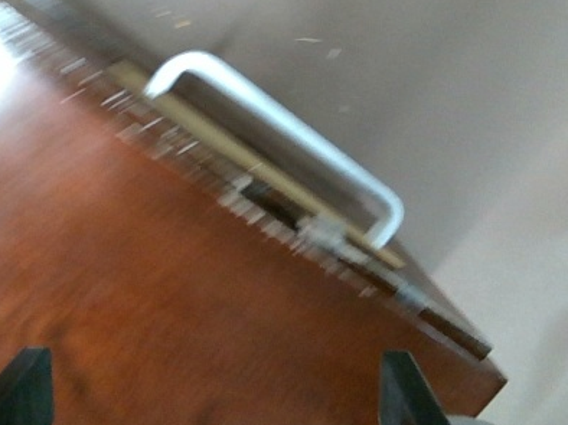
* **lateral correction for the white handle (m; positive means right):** -0.016
